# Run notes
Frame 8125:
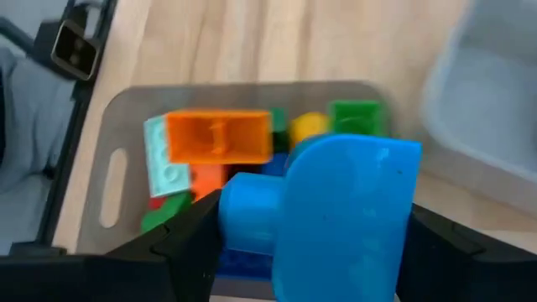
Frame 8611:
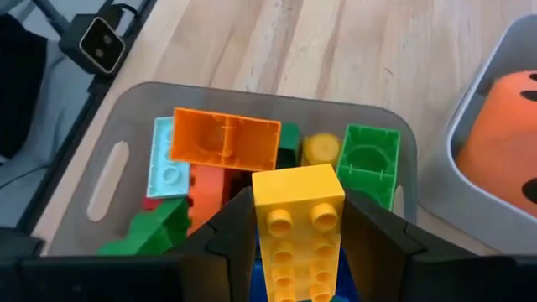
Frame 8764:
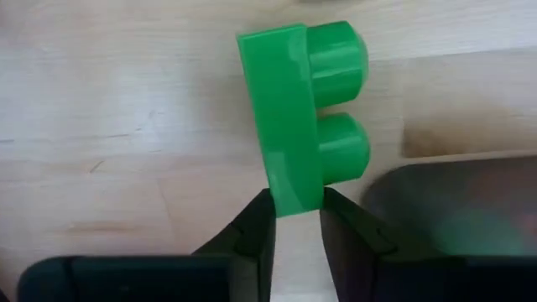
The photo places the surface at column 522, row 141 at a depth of 0.126 m.
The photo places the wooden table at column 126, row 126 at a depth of 0.125 m.
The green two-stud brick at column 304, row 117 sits 0.084 m from the camera.
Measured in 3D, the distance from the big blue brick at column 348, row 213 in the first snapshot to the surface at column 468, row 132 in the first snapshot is 0.213 m.
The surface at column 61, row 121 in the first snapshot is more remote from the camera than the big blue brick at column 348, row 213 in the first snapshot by 0.216 m.
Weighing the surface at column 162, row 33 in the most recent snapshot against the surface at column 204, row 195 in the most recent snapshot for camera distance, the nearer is the surface at column 162, row 33 in the most recent snapshot.
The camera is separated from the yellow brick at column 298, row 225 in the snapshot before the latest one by 0.097 m.
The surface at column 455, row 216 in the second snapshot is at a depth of 0.191 m.
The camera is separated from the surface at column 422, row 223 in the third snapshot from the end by 0.072 m.
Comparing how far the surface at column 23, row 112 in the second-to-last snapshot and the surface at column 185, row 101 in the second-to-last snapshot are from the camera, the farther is the surface at column 23, row 112 in the second-to-last snapshot.
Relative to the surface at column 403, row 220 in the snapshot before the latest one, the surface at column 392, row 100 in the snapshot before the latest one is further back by 0.181 m.
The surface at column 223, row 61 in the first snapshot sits 0.281 m from the camera.
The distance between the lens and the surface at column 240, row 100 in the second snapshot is 0.185 m.
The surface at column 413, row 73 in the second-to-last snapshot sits 0.264 m from the camera.
